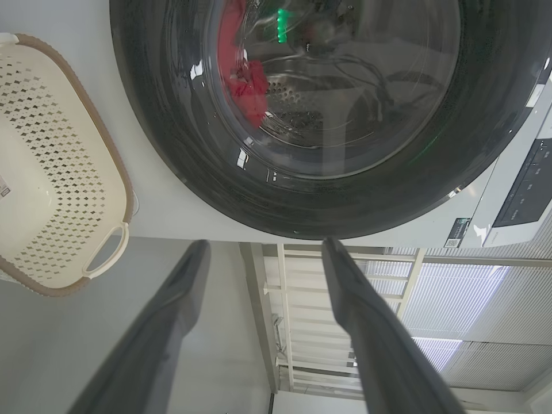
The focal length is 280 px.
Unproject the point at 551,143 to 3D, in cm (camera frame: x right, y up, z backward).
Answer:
(37.0, 8.6, -37.4)

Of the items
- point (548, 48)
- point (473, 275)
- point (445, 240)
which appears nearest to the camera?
point (548, 48)

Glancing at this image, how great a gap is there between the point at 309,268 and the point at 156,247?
1.195m

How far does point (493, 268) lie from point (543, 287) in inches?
15.89

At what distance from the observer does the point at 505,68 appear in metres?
0.297

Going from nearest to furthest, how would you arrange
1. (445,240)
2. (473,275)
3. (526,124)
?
(526,124)
(445,240)
(473,275)

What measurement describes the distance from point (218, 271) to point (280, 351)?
1480mm

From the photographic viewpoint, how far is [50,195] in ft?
1.539

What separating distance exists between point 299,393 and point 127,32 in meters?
3.167

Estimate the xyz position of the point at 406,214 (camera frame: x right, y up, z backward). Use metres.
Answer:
(0.186, -0.011, -0.401)

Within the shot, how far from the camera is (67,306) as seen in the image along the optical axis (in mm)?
503

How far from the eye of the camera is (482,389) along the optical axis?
2592 mm

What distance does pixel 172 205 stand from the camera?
0.514 metres

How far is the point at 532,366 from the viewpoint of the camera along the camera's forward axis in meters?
2.255

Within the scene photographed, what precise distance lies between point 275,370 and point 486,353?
5.799 feet

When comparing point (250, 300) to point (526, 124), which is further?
point (250, 300)

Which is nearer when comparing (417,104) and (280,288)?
(417,104)

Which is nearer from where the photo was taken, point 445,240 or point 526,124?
point 526,124

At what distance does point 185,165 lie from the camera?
1.338 feet

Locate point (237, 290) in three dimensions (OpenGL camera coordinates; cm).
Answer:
(-22.6, -50.3, -163.5)

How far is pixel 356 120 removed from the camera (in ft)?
1.391

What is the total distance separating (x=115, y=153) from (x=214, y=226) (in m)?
0.210

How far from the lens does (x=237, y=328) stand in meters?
1.616
